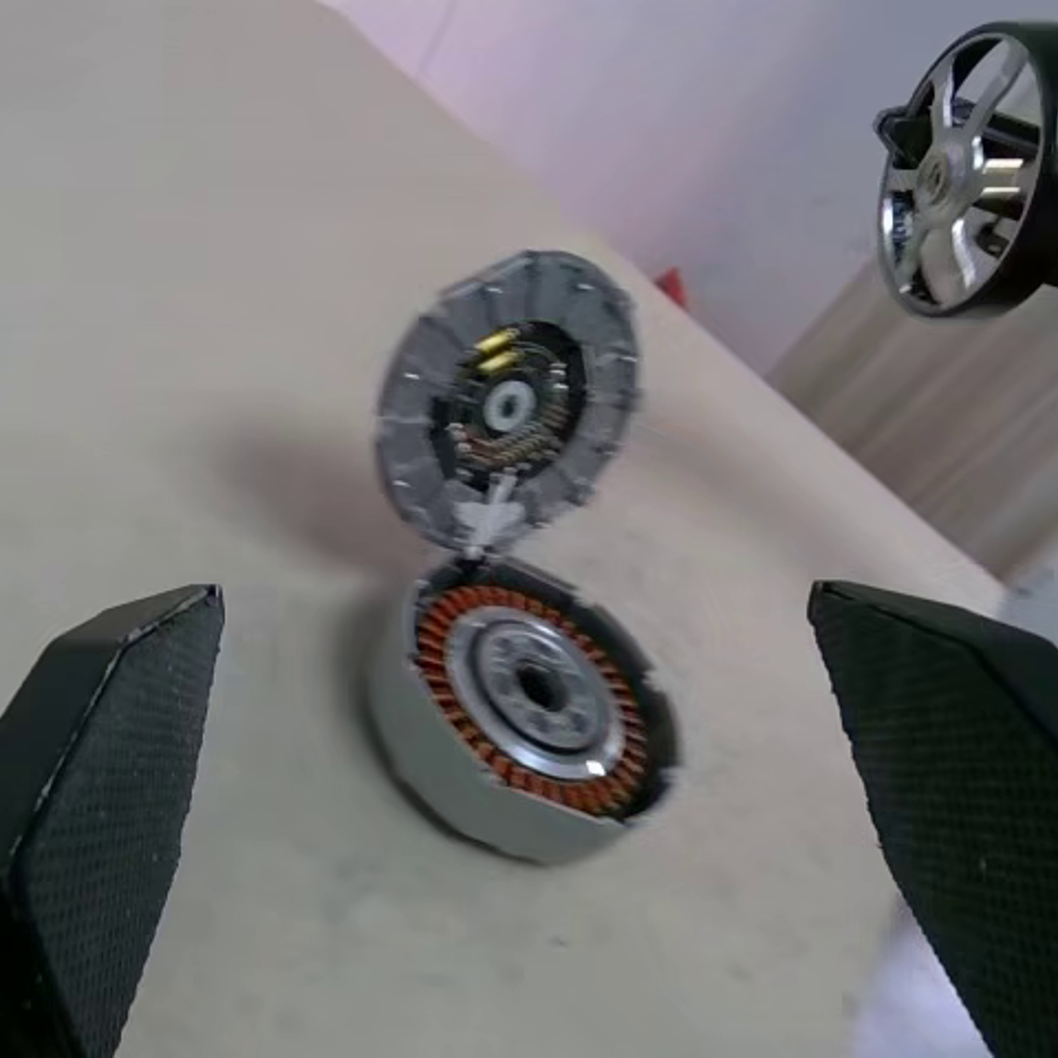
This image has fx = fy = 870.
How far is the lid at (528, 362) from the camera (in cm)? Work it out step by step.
True span: about 8.9 cm
Edge pixels: (424, 537), (589, 262)
Span in pixels = sqrt((589 - 424)^2 + (537 - 262)^2) = 321 px
Depth = focal length * true span / span in pixels = 870 * 8.9 / 321 = 24.1 cm
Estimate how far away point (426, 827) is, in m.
0.23
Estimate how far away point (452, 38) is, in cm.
95.9
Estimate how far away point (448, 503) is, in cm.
25.2
